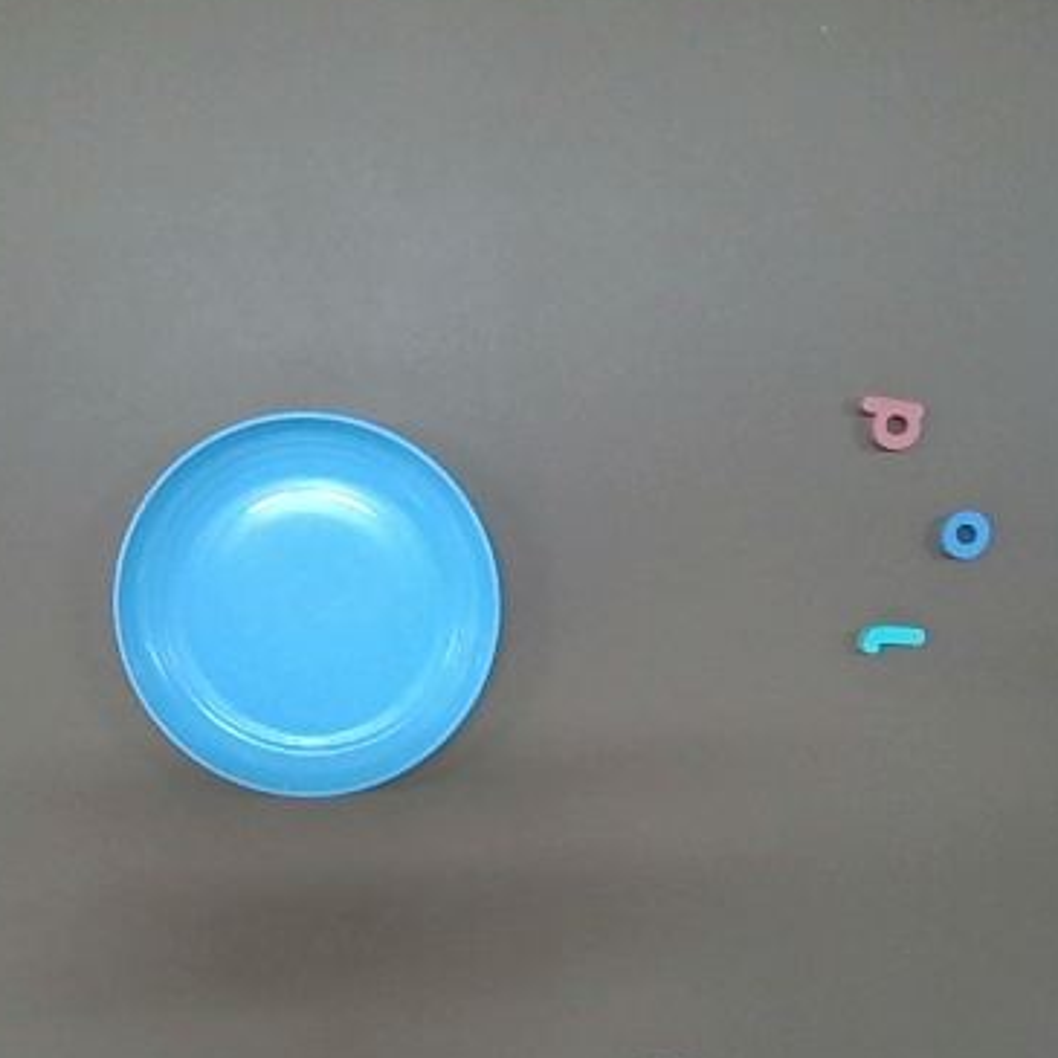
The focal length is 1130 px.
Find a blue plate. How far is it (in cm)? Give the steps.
Position in the image: (308, 607)
Endpoints: (114, 604), (502, 604)
Span in the image = 502 − 114 = 388 px
True span ≈ 19.9 cm
Depth = focal length × true span / span in the image = 1130 × 19.9 / 388 = 58.0 cm
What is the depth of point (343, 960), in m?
0.630
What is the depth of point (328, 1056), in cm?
63.9
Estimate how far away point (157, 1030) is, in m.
0.638
